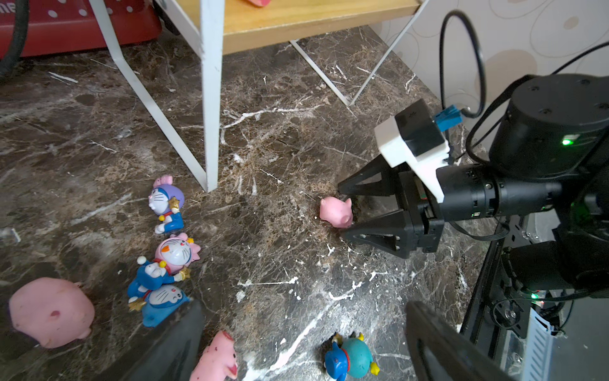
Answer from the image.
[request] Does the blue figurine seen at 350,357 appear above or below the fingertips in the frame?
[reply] In the frame, the blue figurine seen at 350,357 is below the fingertips.
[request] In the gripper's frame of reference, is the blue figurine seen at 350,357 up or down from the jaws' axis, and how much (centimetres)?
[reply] In the tool frame, the vertical correction needed to align with the blue figurine seen at 350,357 is 13.3 cm down.
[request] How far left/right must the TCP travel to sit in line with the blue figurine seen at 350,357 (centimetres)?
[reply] Roughly 4.5 cm right for the blue figurine seen at 350,357.
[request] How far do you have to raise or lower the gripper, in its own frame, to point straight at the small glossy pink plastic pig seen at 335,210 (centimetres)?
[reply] In the gripper frame, the vertical correction needed to align with the small glossy pink plastic pig seen at 335,210 is 5.1 cm down.
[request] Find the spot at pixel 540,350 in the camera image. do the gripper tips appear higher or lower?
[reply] The gripper tips are higher in the camera image.
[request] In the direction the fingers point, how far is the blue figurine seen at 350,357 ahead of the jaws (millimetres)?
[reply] It's 49 mm.
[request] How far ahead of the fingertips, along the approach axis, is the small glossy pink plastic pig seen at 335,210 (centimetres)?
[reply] 15.9 cm or so.
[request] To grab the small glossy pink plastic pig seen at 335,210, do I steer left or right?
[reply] My answer: right.
